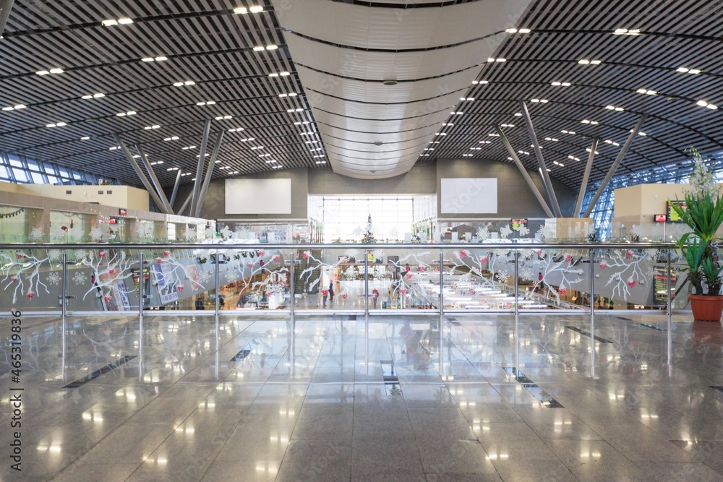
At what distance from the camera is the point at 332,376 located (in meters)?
3.79

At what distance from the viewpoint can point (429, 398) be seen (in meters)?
3.28

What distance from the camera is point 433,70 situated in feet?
49.0

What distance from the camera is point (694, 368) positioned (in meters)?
4.04

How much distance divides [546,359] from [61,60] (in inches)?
602

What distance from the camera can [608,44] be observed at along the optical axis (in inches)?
570

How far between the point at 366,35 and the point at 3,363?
10.7 m

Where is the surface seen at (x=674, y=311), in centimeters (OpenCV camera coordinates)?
(439, 99, 671)

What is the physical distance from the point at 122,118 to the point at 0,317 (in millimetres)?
16494

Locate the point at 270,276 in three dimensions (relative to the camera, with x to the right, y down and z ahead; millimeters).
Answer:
(-1220, 472, 6379)

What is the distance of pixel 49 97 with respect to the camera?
16.7 metres

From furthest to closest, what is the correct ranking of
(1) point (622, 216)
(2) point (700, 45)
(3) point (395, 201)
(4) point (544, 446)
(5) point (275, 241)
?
1. (3) point (395, 201)
2. (1) point (622, 216)
3. (2) point (700, 45)
4. (5) point (275, 241)
5. (4) point (544, 446)

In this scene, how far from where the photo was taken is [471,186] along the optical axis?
38.3 meters

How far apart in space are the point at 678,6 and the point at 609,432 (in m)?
13.3

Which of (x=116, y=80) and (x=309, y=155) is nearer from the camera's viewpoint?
(x=116, y=80)

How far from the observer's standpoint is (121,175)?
34406 mm

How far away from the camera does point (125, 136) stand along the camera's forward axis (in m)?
23.5

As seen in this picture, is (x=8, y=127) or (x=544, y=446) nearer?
(x=544, y=446)

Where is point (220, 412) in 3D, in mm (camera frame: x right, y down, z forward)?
(-892, 1087, 3033)

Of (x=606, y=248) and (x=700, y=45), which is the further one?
(x=700, y=45)

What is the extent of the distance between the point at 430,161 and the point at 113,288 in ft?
114

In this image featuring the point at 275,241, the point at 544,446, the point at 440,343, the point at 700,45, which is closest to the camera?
the point at 544,446

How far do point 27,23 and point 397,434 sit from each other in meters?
13.3
